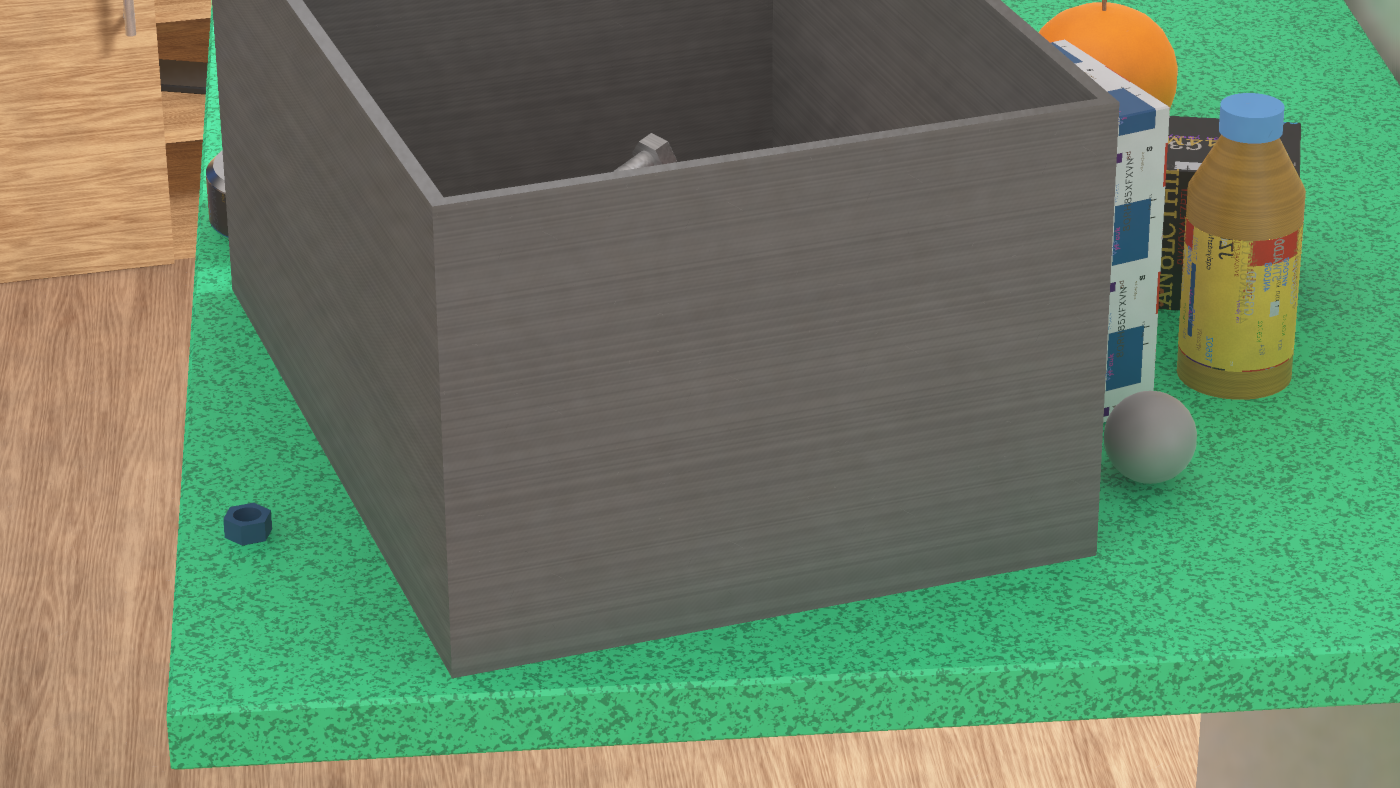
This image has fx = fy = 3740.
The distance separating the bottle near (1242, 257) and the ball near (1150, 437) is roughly 0.4 feet.
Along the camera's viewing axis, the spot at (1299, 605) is 5.4 feet out.
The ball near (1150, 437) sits 5.6 feet from the camera.
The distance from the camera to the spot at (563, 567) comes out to 5.2 feet.
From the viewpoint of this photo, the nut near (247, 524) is 5.5 feet away.
